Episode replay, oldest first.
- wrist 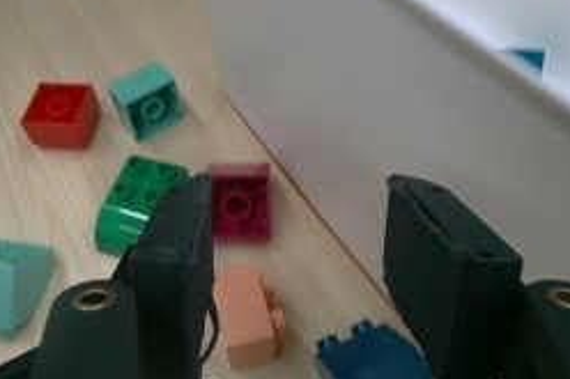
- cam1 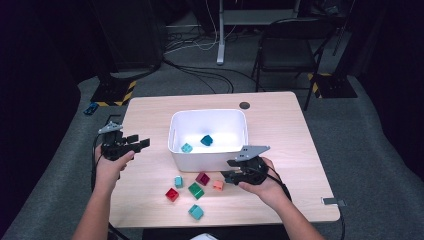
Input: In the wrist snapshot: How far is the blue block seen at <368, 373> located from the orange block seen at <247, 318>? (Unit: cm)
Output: roughly 4.8 cm
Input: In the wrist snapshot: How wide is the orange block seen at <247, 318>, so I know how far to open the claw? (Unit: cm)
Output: roughly 2.3 cm
